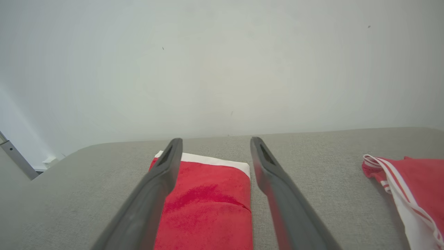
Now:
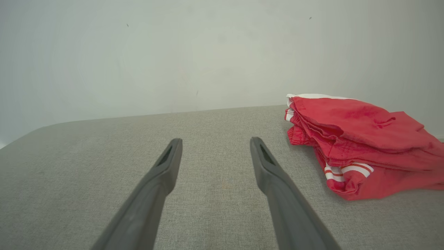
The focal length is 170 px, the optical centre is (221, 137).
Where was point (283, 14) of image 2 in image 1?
[335, 24]
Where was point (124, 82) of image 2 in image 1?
[159, 104]
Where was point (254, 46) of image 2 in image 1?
[297, 62]
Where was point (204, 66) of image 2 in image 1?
[240, 86]
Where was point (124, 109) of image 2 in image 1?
[158, 130]
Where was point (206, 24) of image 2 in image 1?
[244, 42]
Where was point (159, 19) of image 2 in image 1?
[194, 40]
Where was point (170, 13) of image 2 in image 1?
[205, 34]
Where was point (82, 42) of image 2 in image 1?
[121, 67]
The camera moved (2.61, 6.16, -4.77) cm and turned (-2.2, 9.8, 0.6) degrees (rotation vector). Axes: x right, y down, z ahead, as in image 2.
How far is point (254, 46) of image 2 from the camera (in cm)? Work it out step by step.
In image 1: (297, 62)
Lens distortion: small
Corrected for the turn = (297, 62) rotated by (2.2, -9.8, -0.6) degrees = (265, 58)
Shift in y = 58 - 46 = 12 px
Pixels from centre = 58 - 137 = -79 px
Depth = (focal length * move down - pixels from centre * move ahead) / shift = (170 * 6.16 - (-79) * (-4.77)) / 12 = (1047.2 - 376.83) / 12 = 670.37 / 12 = 55.9 cm
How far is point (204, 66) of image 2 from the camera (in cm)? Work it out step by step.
In image 1: (240, 86)
Lens distortion: small
Corrected for the turn = (240, 86) rotated by (2.2, -9.8, -0.6) degrees = (210, 79)
Shift in y = 79 - 66 = 13 px
Pixels from centre = 79 - 137 = -58 px
Depth = (focal length * move down - pixels from centre * move ahead) / shift = (170 * 6.16 - (-58) * (-4.77)) / 13 = (1047.2 - 276.66) / 13 = 770.54 / 13 = 59.3 cm
